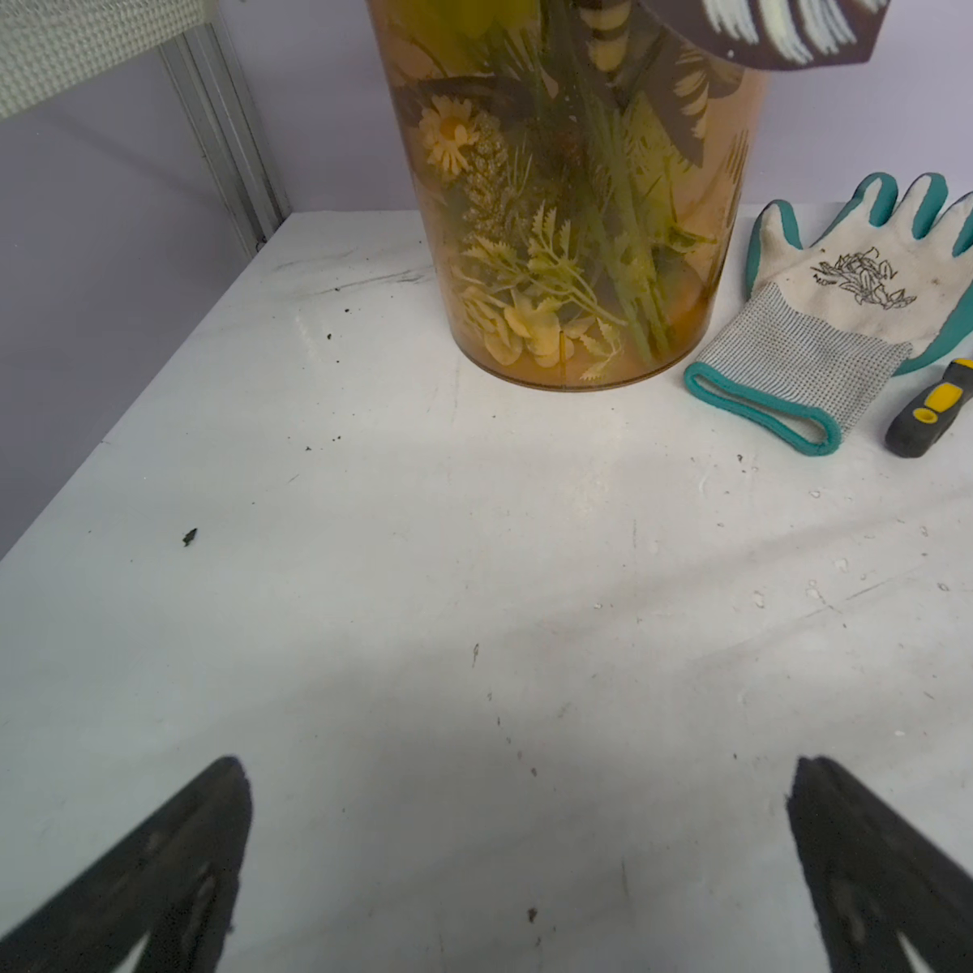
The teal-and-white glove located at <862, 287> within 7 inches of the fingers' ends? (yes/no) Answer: No.
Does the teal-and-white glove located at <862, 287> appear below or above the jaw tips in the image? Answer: Above.
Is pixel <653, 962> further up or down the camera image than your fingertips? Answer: Down.
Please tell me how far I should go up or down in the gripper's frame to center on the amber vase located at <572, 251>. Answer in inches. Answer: 2.6 inches up.
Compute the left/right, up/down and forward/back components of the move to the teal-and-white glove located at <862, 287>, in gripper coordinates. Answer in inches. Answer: 6.4 inches to the right, 1.8 inches up, 8.6 inches forward.
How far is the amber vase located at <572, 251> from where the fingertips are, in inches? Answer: 7.1 inches.
